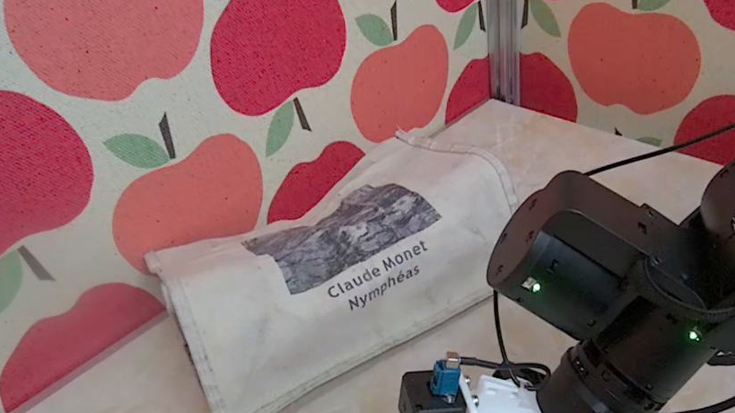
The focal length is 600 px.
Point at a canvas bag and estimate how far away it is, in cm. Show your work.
Pixel: (294, 299)
Opposite edges: (188, 348), (515, 194)
Size in the image = sqrt((515 - 188)^2 + (348 - 194)^2) = 361 px
True size ≈ 35.3 cm
Distance from the camera = focal length * true size / size in the image = 600 * 35.3 / 361 = 58.7 cm
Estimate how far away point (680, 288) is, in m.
0.281
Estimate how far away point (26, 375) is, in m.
0.631
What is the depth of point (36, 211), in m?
0.581
